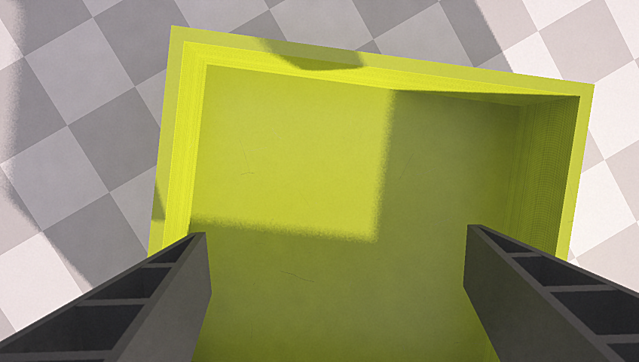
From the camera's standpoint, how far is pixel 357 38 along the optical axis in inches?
7.01

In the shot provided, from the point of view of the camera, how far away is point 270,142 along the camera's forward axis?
17.6 centimetres

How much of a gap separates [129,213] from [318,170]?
2.79 inches

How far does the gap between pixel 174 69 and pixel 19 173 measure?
83 millimetres

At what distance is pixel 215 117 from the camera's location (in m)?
0.17

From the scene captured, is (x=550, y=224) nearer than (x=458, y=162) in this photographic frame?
Yes

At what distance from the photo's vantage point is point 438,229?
0.596 ft

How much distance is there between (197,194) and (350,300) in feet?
0.23

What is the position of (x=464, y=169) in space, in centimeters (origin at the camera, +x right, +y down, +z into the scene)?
(5.4, -0.4, 18.1)

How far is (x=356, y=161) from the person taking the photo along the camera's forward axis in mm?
178

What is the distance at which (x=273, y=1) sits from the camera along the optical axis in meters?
0.17

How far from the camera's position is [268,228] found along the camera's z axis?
178 mm

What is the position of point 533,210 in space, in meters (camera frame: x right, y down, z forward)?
(0.071, 0.010, 0.162)

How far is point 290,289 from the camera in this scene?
18.0 cm

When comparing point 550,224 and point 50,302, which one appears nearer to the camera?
point 550,224

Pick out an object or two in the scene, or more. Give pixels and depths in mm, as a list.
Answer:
- tray (354, 192): 179 mm
